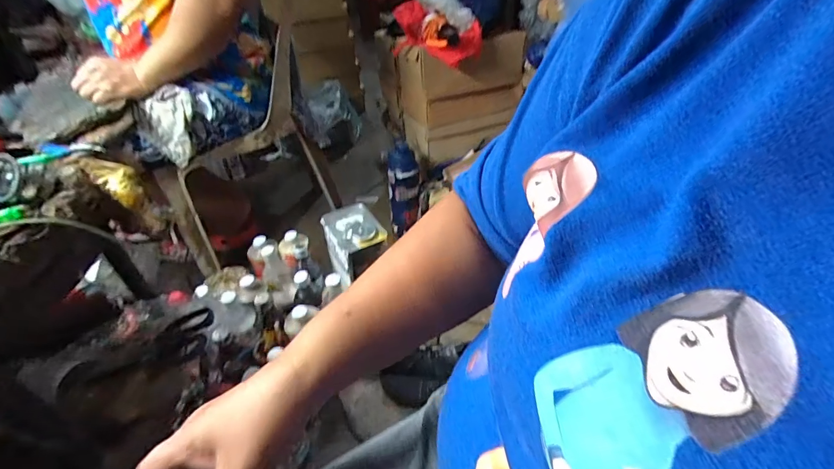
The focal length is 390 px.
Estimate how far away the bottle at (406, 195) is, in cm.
110.8
